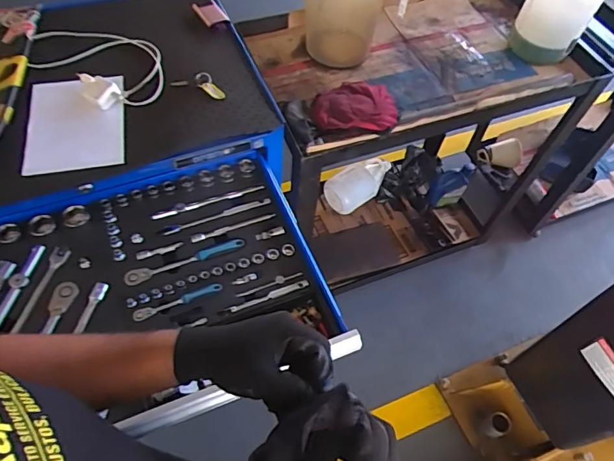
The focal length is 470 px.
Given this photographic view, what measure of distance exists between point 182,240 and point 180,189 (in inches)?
4.09

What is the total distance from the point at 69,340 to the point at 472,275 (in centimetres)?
162.6

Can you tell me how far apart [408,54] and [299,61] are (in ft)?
0.934

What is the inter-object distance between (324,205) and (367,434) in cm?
153.3

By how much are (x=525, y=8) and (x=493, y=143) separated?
888 millimetres

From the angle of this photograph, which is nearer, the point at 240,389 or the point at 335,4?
the point at 240,389

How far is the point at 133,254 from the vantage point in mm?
771

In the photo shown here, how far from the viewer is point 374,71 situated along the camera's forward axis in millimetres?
1175

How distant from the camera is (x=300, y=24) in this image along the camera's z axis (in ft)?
4.086

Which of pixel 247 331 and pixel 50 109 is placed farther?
pixel 50 109

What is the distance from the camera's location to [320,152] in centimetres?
96.3

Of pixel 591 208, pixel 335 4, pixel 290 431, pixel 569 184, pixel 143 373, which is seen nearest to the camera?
pixel 290 431

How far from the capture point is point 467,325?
5.803ft

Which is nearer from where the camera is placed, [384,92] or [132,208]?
[132,208]

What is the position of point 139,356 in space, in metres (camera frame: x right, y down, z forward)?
(-0.158, 0.119, 0.444)

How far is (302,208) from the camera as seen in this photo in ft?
3.565

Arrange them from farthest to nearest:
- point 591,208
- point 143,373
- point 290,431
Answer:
point 591,208 > point 143,373 > point 290,431

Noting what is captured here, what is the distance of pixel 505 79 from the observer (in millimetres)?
1204

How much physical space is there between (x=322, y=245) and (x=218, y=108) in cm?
101.0

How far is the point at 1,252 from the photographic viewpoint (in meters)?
0.769

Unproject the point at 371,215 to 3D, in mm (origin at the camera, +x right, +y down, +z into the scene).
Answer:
(260, -61, 1897)

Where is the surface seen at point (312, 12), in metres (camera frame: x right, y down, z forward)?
(0.013, -0.508, 1.099)

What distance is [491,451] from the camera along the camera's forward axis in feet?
4.763
